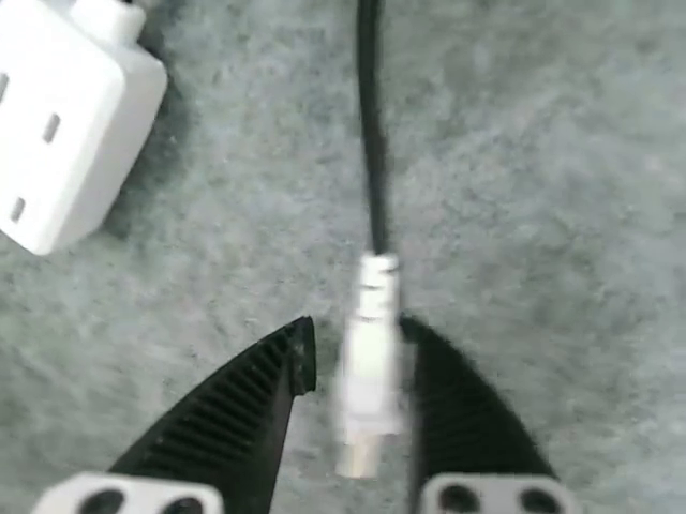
Please estimate how far the spot at (66,157) lies from the white two-prong plug at (371,364). Use cm. A rough figure will do. Don't use digits.
eight centimetres
Please estimate how far the spot at (510,203) lies from the spot at (294,91). Use cm. A rough figure will do. Don't use digits.
five centimetres
Please estimate how far the spot at (450,265) lies from the spot at (107,58). Use cm. A rough figure will do. Don't use digits.
eight centimetres
Please estimate how far the spot at (19,317) lies from the spot at (227,337). Use cm. A rough figure will do. Don't use digits.
seven centimetres
Tell me how far into the scene the white two-prong plug at (371,364) sits, measured from the camera. Use cm. A rough figure will do. Don't use digits.
eleven centimetres
Say whether the spot at (294,91) is located less than 7.9 centimetres from the camera that shot this. Write 1 for yes and 0 for no.
0
Compute the depth of the spot at (227,337) in camera coordinates. Use cm. A rough figure will do. Don't use digits.
thirteen centimetres
